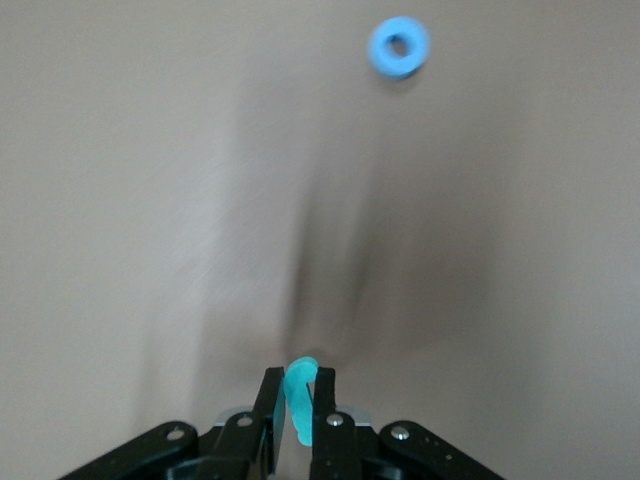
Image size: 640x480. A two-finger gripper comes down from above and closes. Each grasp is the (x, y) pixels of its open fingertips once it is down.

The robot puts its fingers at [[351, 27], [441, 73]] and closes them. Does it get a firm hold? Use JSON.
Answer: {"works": true}

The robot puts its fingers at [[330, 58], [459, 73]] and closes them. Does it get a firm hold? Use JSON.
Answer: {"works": true}

